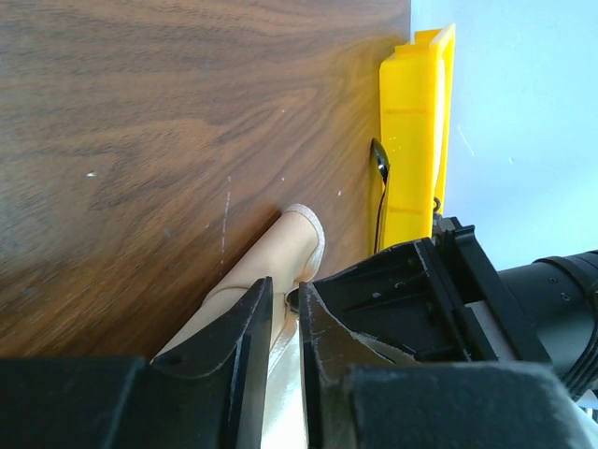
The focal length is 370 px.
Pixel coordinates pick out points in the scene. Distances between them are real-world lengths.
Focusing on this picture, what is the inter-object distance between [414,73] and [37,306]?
380mm

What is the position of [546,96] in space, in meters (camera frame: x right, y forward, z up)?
(0.377, 0.564, 0.204)

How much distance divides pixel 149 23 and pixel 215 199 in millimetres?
68

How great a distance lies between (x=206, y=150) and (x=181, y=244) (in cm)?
3.9

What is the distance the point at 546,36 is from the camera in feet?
1.736

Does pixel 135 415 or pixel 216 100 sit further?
pixel 216 100

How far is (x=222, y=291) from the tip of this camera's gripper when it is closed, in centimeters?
2.7

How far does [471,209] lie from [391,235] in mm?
302

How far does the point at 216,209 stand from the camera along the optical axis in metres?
0.156

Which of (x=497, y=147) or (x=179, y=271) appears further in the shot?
(x=497, y=147)

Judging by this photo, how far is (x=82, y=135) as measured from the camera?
0.324 ft

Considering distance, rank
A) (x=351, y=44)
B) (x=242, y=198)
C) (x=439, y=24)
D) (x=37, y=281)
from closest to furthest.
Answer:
(x=37, y=281)
(x=242, y=198)
(x=351, y=44)
(x=439, y=24)

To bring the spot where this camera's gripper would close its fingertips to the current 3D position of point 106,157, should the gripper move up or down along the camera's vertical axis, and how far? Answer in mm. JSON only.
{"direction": "up", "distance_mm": 45}

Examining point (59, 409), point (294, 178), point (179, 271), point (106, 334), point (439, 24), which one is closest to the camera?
point (59, 409)

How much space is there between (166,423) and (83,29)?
0.331ft

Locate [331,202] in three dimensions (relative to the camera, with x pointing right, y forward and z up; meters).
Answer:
(0.021, 0.290, 0.020)

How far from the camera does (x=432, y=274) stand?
18.2cm

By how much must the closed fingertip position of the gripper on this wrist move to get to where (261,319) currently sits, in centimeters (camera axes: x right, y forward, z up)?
(-0.7, -2.3, -0.7)

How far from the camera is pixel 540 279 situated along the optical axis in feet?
0.547

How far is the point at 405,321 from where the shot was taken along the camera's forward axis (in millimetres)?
180

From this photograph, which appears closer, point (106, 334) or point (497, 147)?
point (106, 334)

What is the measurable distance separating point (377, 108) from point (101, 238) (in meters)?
0.354

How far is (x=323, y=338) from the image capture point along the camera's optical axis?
0.087 meters

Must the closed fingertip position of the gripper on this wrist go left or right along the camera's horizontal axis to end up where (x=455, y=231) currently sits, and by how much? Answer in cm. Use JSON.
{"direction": "right", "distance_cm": 8.2}

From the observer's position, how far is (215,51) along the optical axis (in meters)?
0.145

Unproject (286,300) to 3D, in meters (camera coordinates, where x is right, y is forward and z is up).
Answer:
(-0.011, 0.207, -0.042)

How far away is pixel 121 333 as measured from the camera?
0.384 ft
